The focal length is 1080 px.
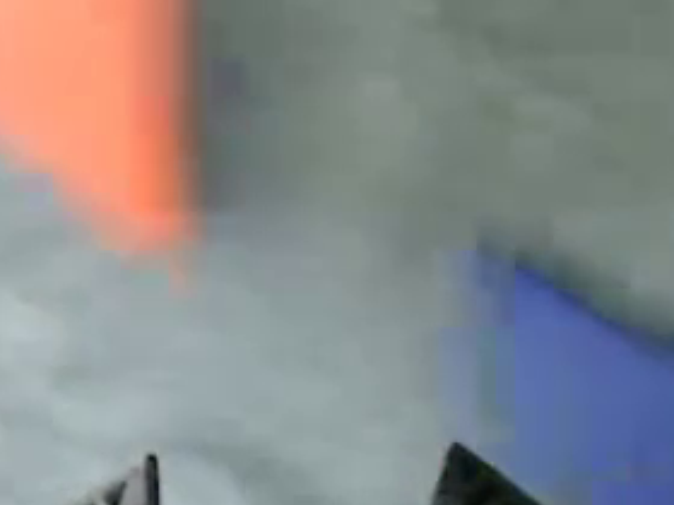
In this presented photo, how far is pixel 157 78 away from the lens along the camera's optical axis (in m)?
0.148

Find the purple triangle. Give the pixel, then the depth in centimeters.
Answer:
[624, 414], 16.0 centimeters

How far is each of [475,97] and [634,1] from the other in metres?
0.024

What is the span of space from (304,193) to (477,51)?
30 millimetres

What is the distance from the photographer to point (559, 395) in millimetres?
160

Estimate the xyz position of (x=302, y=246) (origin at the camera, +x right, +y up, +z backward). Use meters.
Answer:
(-0.005, 0.001, -0.158)

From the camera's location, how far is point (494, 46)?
0.153 m

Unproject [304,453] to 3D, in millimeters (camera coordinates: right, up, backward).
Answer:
(-5, -31, -164)

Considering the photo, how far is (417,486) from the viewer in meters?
0.166

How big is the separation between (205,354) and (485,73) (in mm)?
57

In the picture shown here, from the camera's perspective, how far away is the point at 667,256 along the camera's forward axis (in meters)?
0.158

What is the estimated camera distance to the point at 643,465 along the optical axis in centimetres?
16.2

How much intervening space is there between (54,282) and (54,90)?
28 millimetres

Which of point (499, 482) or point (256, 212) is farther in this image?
point (256, 212)

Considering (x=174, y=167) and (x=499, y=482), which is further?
(x=174, y=167)

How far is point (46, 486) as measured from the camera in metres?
0.166

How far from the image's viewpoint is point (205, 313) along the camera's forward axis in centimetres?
16.0
